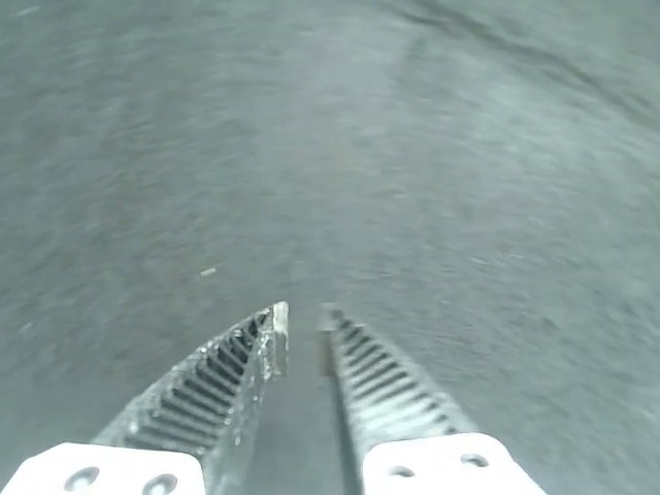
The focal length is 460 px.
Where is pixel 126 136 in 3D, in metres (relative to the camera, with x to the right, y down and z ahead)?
(-0.069, -0.038, 0.158)

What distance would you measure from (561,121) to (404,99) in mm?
52

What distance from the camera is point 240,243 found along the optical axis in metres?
0.15

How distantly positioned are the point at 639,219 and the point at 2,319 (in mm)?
206

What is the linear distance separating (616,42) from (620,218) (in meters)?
0.06

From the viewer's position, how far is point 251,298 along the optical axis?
0.485ft

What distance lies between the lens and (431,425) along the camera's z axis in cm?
8.4

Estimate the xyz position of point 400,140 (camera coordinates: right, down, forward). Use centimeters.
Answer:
(2.4, -3.6, 15.6)

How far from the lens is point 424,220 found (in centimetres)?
15.1

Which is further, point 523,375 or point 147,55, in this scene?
point 147,55

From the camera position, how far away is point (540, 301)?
0.15 metres

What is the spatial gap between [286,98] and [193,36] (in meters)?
0.04

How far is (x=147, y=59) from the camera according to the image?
6.44 inches

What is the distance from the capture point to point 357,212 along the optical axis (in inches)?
5.98

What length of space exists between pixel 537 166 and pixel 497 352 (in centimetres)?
6.2

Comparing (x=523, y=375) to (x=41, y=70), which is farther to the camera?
(x=41, y=70)

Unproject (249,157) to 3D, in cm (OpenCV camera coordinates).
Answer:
(-2.7, -3.1, 15.6)

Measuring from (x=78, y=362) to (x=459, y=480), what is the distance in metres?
0.12

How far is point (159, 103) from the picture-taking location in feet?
0.53

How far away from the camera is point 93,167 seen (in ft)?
0.51
